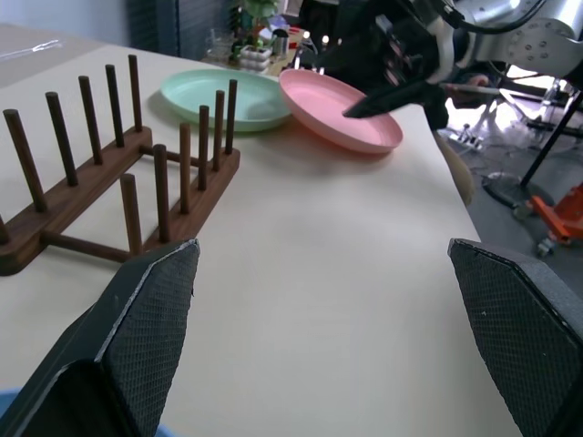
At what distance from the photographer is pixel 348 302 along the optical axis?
0.270 meters

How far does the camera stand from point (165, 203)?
0.253 metres

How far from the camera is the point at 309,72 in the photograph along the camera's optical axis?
0.552m

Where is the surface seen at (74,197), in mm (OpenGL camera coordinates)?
(-175, 22, -291)

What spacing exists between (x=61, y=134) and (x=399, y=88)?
0.301 m

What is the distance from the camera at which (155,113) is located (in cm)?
45.9

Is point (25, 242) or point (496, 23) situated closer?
point (25, 242)

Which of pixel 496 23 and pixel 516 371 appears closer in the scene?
pixel 516 371

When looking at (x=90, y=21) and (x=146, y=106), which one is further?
(x=90, y=21)

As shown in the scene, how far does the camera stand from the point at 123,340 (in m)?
0.062

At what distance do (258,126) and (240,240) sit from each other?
0.670 ft

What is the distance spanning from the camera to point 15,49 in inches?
21.96

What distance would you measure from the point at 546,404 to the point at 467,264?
0.120 feet

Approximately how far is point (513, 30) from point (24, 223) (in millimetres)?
458

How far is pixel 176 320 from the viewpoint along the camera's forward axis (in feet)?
0.277

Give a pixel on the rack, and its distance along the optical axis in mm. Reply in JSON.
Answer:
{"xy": [110, 174], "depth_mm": 332}

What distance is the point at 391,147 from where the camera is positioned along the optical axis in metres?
0.464

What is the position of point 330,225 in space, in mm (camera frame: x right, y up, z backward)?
(38, -2, -342)
